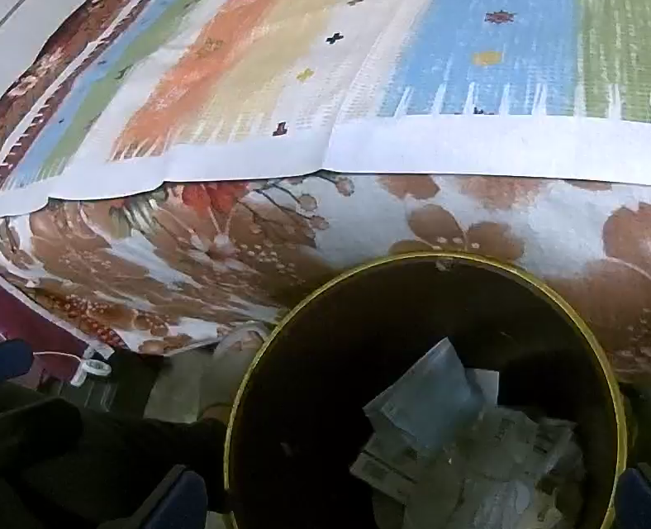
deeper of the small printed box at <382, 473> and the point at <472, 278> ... small printed box at <382, 473>
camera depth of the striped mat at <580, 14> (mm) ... 296
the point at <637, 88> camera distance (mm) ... 241
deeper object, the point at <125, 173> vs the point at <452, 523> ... point at <125, 173>
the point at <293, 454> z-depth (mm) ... 358
